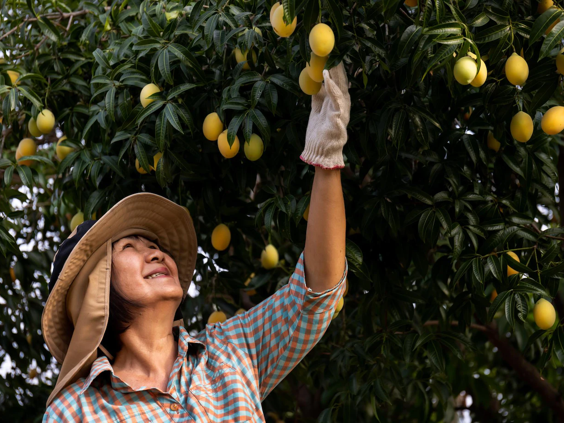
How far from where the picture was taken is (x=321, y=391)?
12.6 feet

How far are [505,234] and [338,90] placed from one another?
87 centimetres

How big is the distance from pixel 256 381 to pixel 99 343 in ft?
1.42

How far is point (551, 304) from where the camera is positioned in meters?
2.30

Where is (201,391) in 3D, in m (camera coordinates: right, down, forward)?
(-0.21, 0.47, 1.77)

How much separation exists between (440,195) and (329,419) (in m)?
1.11

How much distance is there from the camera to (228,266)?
9.02 ft

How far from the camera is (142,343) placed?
1.87m

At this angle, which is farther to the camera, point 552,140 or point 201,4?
point 552,140

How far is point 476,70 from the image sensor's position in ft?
5.99

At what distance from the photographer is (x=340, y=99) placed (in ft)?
5.71

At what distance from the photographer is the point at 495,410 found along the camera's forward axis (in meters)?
4.12

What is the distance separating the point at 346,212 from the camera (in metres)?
2.45

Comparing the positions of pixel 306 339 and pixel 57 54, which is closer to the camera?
pixel 306 339

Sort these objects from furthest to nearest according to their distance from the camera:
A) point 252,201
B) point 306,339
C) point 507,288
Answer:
point 252,201 → point 507,288 → point 306,339

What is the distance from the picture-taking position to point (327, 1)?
1.67 m

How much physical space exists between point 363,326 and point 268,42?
3.96 feet

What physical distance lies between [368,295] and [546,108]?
0.93 metres

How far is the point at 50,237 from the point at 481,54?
2.87 metres

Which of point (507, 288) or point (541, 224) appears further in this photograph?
point (541, 224)

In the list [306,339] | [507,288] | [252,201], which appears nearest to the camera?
[306,339]

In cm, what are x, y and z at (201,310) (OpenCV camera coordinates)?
(-40, 49, 339)

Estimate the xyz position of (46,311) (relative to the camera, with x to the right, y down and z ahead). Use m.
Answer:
(-0.65, 0.28, 1.89)
